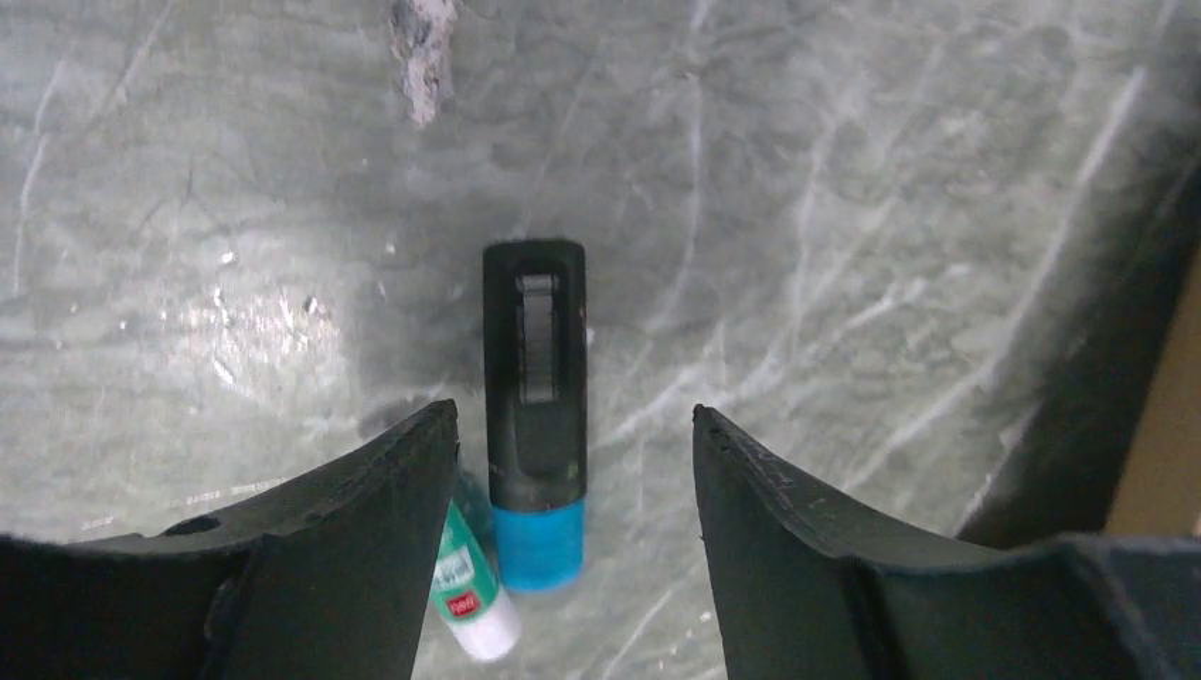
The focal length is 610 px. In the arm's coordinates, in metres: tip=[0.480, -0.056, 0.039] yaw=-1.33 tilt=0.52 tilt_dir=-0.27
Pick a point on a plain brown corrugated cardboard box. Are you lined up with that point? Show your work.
Plain brown corrugated cardboard box: at (1157, 502)
Going straight down, the gripper lands at: (567, 400)
Error right in the image ≈ 0.156 m
Error up in the image ≈ -0.030 m
Image right, in the arm's axes = (cos(yaw), sin(yaw)) = (cos(-1.33), sin(-1.33)) = (0.238, -0.971)
Image up, in the arm's axes = (-sin(yaw), cos(yaw)) = (0.971, 0.238)
Move = error right * image right + error up * image up = 0.156 * (0.238, -0.971) + (-0.030) * (0.971, 0.238) = (0.008, -0.159) m
New position = tip + move = (0.480, -0.056) + (0.008, -0.159) = (0.488, -0.215) m
Length of the move = sqrt(0.008^2 + (-0.159)^2) = 0.159 m
Lined up (within 0.02 m)? 0.159 >= 0.02, so no
